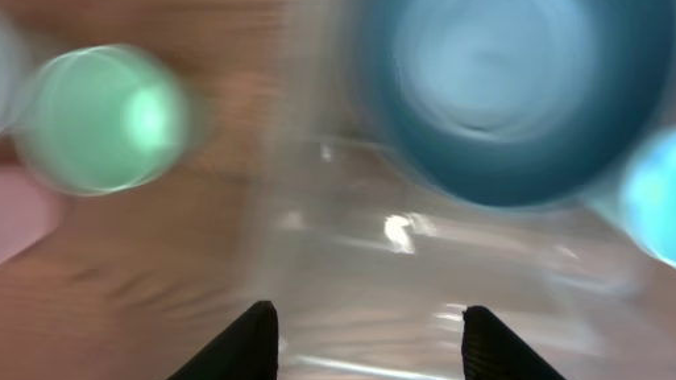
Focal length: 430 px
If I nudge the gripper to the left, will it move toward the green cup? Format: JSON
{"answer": true}
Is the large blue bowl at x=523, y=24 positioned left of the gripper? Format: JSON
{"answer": false}
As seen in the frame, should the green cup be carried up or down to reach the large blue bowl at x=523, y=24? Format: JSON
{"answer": "up"}
